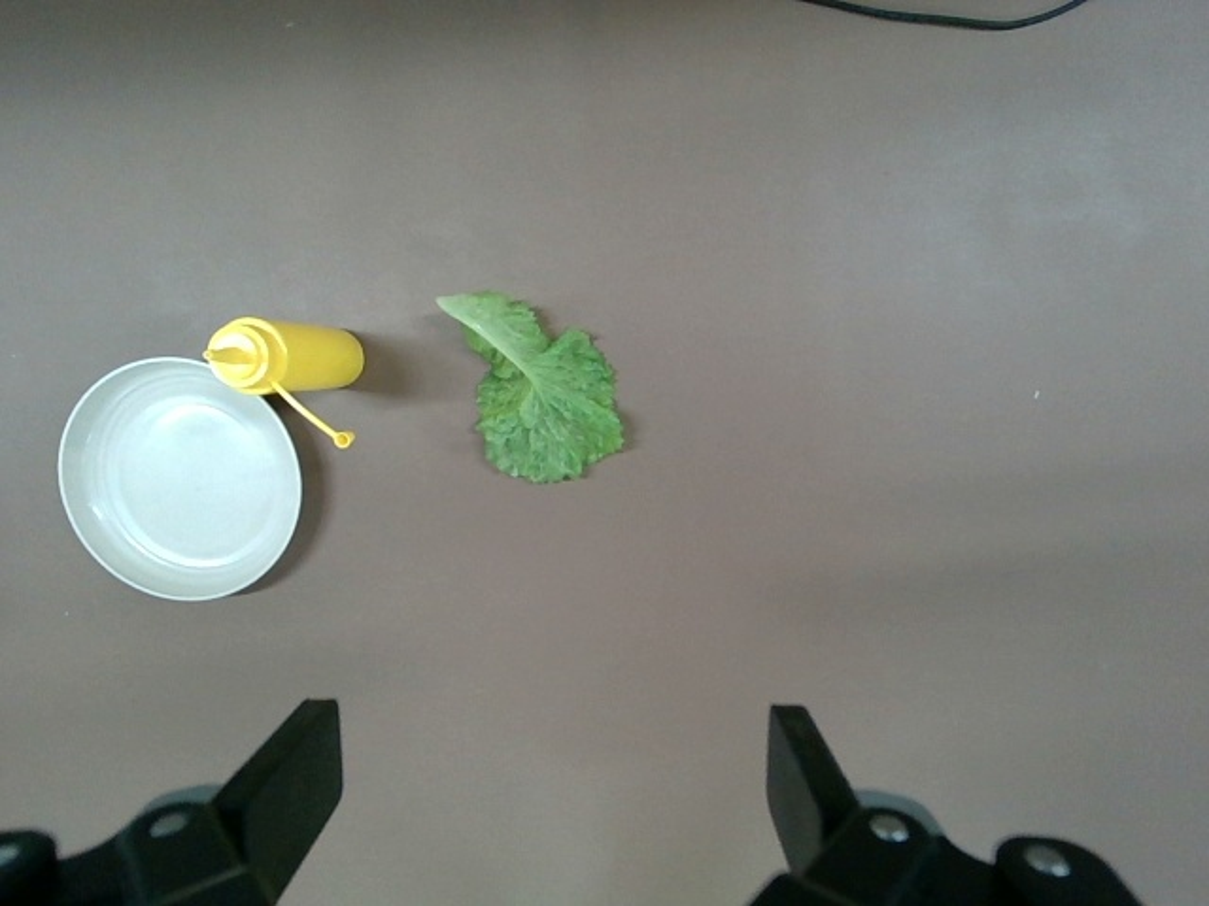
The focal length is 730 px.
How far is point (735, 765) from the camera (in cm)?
62.1
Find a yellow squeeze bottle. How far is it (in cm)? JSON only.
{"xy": [257, 357], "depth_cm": 43.9}
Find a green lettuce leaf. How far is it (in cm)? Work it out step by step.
Location: (548, 406)
Edges: (513, 299), (568, 477)
Size in the image = sqrt((568 - 513)**2 + (477 - 299)**2) = 186 px
Physical size ~ 14.5 cm
Distance = focal length * physical size / size in the image = 730 * 14.5 / 186 = 56.9 cm
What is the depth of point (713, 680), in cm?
61.1
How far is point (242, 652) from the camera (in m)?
0.625
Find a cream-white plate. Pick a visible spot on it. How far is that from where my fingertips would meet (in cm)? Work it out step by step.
Where the fingertips would meet: at (561, 722), depth ~ 16.4 cm
Cream-white plate: at (178, 467), depth ~ 59.7 cm
Ahead = object depth - fingertip depth = 59.7 - 16.4 = 43.3 cm
Right of the fingertips ~ -34.3 cm
Down from the fingertips ~ -5.1 cm
Total distance = sqrt(ahead**2 + right**2 + down**2) = sqrt(43.3**2 + (-34.3)**2 + (-5.1)**2) = 55.5 cm
